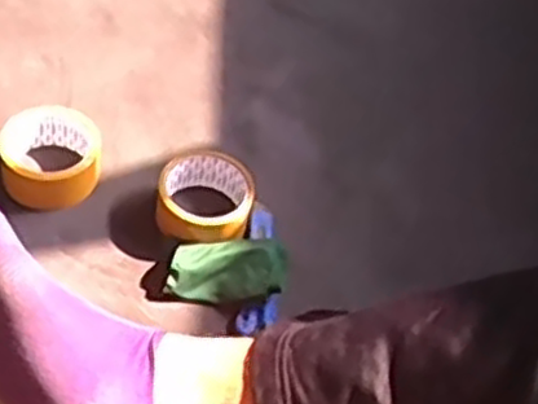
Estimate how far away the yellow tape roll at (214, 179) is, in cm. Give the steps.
Edge pixels: (156, 196), (255, 196)
Real span ≈ 9.4 cm
Span in the image = 255 − 156 = 99 px
Focal length ≈ 870 px
Depth = focal length × real span / span in the image = 870 × 9.4 / 99 = 82.6 cm
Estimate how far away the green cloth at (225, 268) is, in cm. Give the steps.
Edge pixels: (166, 276), (286, 269)
Real span ≈ 10.8 cm
Span in the image = √((286 − 166)² + (276 − 269)²) = 120 px
Depth = focal length × real span / span in the image = 870 × 10.8 / 120 = 78.3 cm
